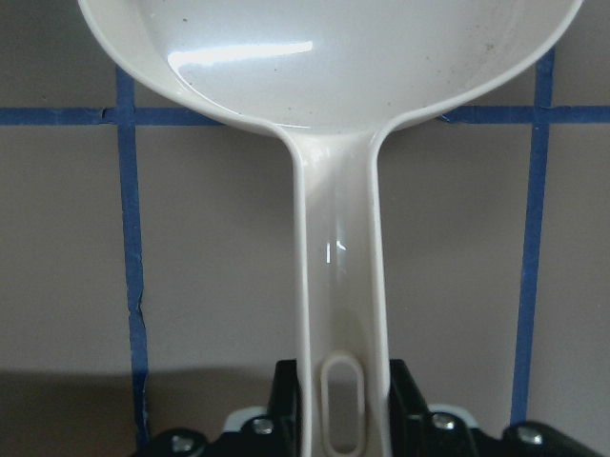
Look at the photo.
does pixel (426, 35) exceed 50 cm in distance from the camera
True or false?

False.

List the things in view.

A pale dustpan-like object, black gripper parts, blue tape lines and a greyish surface.

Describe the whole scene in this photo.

A glossy, pale dustpan-like object with a long handle fills the middle and top of the view, with dark gripper parts on either side of the handle's lower end. Behind it is a plain greyish surface marked with crossing lines of blue tape. A shadow falls across the lower left.

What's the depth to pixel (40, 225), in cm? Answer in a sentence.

Pixel (40, 225) appears at a camera distance of 25.8 cm.

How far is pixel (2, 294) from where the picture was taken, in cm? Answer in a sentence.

The depth at pixel (2, 294) is 26.3 cm.

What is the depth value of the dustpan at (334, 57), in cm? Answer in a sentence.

Relative to the camera, the dustpan at (334, 57) sits at a depth of 22.7 cm.

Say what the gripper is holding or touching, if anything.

the handle of a pale dustpan-like object

